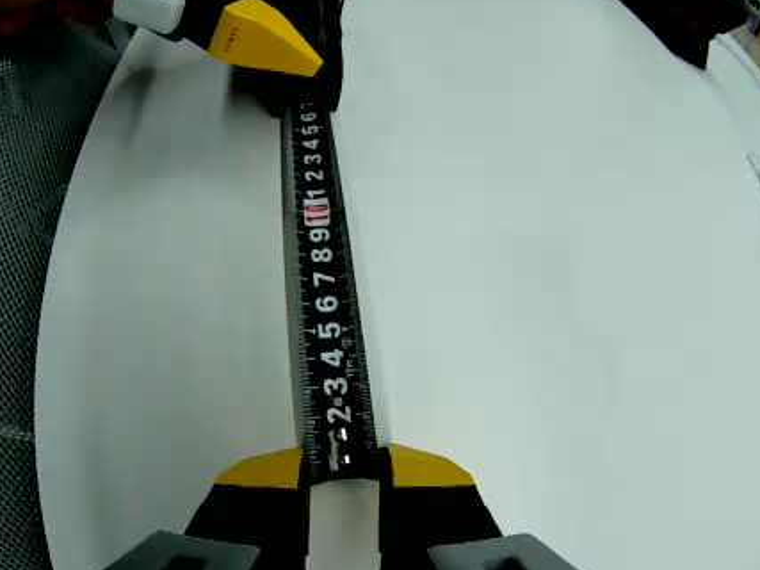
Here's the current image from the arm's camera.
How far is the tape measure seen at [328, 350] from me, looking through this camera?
4.7 inches
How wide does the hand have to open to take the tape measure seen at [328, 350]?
0.9 inches
